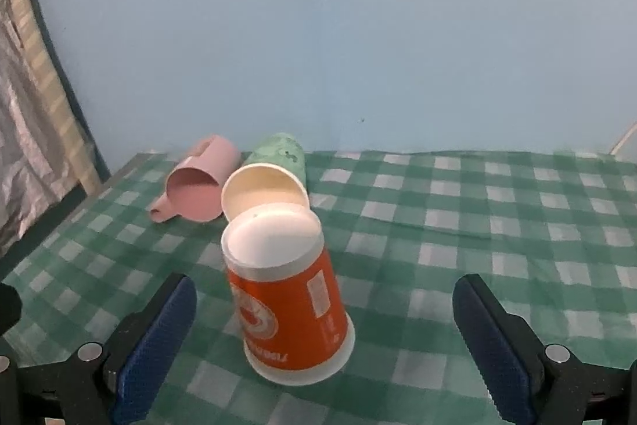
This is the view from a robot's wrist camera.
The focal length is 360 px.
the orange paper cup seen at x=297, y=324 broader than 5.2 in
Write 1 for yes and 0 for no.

0

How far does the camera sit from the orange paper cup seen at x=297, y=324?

204 mm.

